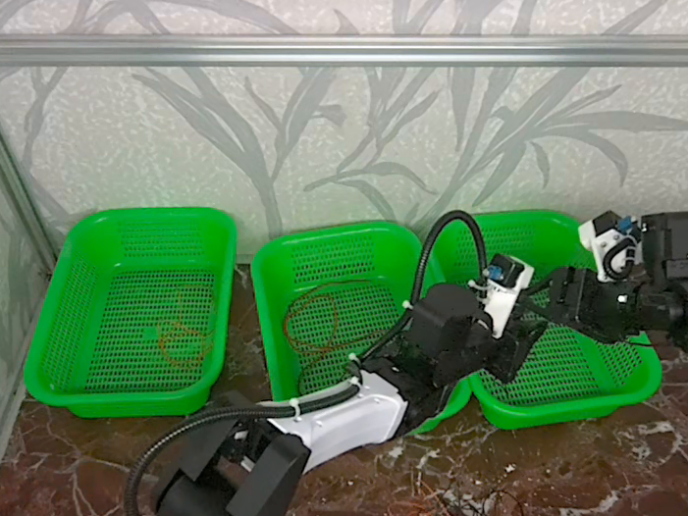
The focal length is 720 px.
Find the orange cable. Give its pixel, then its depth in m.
(179, 337), 1.128 m
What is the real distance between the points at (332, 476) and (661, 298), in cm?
49.3
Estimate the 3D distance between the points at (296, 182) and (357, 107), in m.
0.172
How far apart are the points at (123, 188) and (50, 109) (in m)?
0.161
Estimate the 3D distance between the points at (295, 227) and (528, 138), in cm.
40.7
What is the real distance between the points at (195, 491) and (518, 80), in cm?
74.8
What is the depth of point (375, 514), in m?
0.944
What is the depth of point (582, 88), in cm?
104.4
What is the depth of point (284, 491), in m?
0.561
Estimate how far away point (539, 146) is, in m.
1.117
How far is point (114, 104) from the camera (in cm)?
104.6
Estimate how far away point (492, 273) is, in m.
0.808
